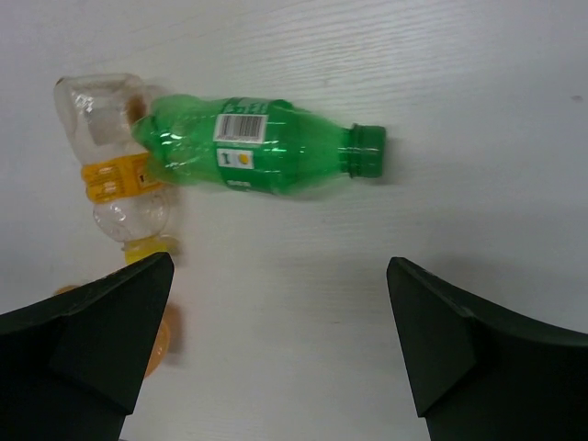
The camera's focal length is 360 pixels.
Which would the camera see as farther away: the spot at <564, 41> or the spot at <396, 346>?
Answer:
spot at <396, 346>
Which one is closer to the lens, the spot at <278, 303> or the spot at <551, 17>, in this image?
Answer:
spot at <551, 17>
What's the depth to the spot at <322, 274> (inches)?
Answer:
10.8
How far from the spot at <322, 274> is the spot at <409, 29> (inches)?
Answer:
6.8
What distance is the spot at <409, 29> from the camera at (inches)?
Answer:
8.6
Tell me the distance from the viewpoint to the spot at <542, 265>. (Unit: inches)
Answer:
8.8
